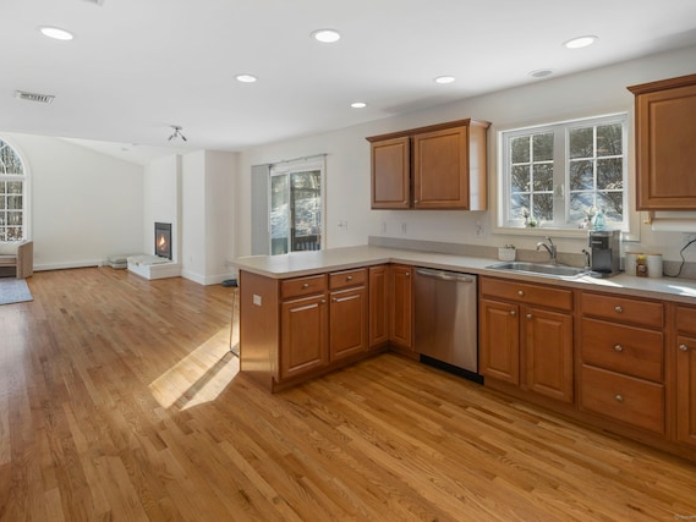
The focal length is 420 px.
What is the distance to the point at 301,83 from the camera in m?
3.47

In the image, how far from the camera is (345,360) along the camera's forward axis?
3.59 meters

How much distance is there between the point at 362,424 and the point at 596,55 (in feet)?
9.44

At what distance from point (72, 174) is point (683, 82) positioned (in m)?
10.4

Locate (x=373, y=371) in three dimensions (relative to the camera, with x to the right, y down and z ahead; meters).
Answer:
(0.22, 0.92, 3.55)

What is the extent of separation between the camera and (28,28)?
2423 mm

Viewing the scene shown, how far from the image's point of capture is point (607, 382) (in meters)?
2.52

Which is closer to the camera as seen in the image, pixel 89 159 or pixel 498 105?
pixel 498 105

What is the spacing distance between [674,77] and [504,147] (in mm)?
1258

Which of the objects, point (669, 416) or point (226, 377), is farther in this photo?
point (226, 377)

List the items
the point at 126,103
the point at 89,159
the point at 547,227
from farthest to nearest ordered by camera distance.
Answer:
the point at 89,159, the point at 126,103, the point at 547,227

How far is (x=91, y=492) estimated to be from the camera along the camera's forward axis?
2031 millimetres

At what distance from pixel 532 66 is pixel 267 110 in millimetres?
2550

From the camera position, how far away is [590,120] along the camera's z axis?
10.4 feet

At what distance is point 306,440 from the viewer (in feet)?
8.18

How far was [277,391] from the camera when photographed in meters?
3.13

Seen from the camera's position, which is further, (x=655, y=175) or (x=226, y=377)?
(x=226, y=377)

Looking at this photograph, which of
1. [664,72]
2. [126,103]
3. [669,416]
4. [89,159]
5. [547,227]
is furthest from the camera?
[89,159]

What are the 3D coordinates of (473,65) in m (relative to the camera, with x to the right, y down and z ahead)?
(0.90, -1.41, 3.04)

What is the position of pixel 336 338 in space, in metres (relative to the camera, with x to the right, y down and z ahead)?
(-0.09, 0.63, 3.45)

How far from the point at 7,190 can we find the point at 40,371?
274 inches

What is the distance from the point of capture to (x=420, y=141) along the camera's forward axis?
384 centimetres

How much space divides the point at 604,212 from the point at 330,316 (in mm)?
2219
